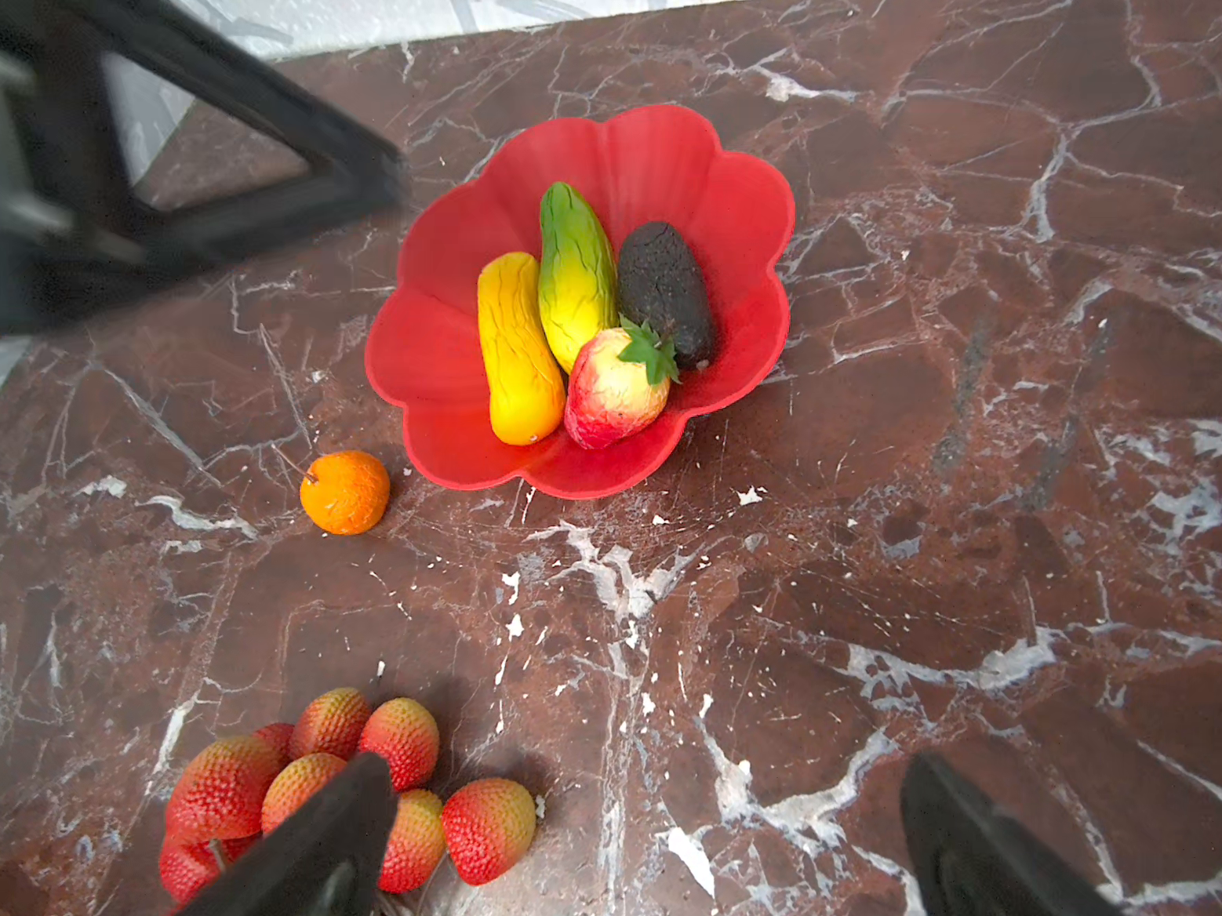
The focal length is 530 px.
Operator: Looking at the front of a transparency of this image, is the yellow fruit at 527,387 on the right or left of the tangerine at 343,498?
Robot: right
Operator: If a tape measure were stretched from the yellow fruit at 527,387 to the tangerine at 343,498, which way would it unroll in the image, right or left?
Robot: left
